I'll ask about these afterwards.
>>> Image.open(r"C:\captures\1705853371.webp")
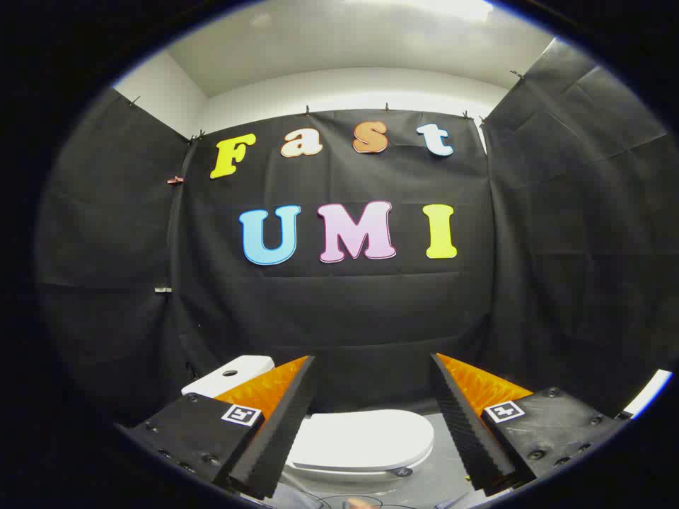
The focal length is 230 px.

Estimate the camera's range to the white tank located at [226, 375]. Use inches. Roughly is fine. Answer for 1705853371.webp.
20
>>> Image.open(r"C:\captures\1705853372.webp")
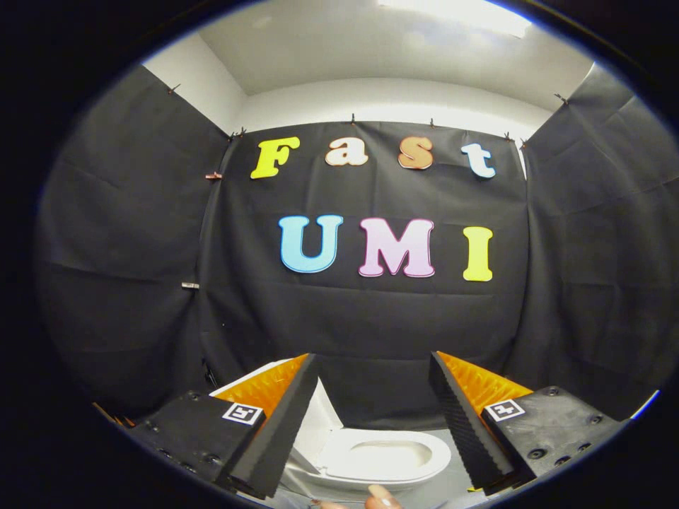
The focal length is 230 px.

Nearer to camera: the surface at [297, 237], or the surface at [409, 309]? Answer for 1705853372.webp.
surface at [409, 309]
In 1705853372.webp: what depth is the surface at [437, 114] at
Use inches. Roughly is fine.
52
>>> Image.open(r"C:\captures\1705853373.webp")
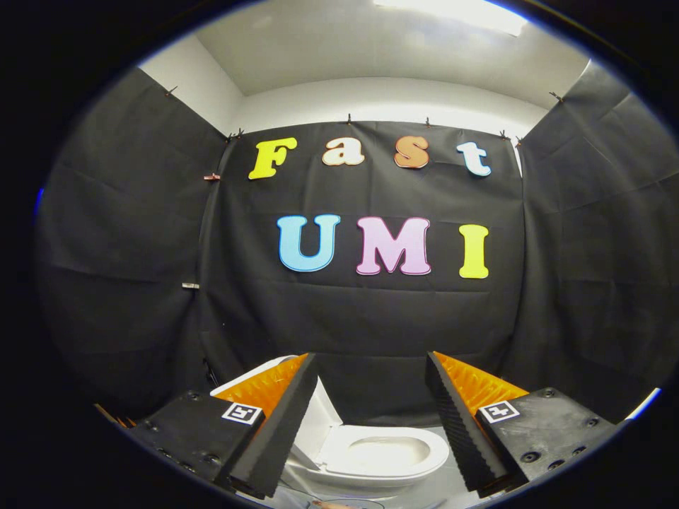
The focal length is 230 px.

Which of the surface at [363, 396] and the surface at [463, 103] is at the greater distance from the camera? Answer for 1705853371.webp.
surface at [463, 103]
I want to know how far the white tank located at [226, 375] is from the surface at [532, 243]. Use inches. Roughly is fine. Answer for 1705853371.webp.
49
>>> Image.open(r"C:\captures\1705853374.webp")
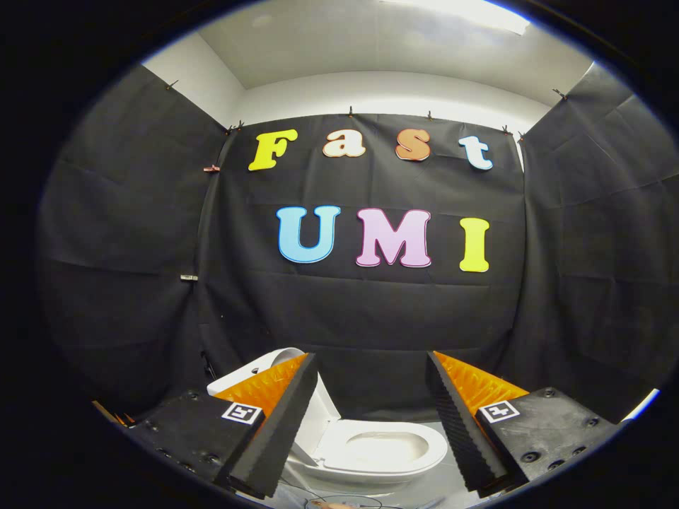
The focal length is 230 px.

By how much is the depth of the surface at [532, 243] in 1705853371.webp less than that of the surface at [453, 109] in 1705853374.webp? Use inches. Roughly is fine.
20
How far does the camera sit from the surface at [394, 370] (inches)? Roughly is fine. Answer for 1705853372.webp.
36
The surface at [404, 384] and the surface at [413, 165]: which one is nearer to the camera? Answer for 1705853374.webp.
surface at [404, 384]
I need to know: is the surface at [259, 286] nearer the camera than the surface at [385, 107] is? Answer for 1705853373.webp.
yes
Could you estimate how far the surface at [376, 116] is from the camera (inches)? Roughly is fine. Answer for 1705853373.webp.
54
